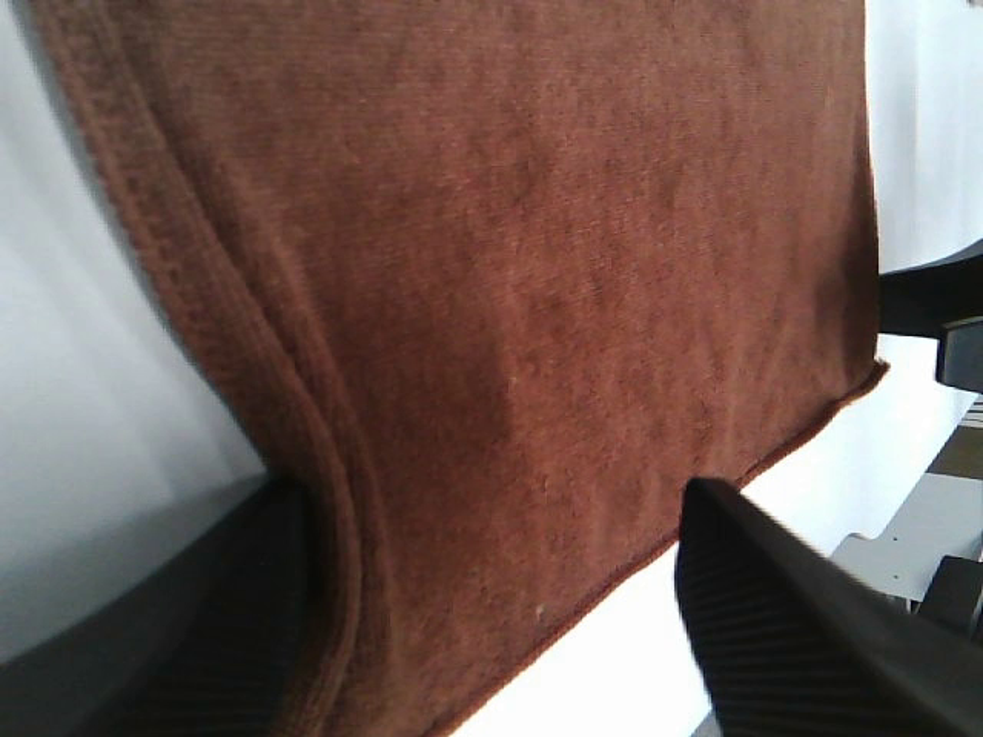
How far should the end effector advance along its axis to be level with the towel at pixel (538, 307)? Around 4.5 centimeters forward.
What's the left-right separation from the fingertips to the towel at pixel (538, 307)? My estimate is 1.1 centimeters right.
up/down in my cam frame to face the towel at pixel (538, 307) That's a move up.
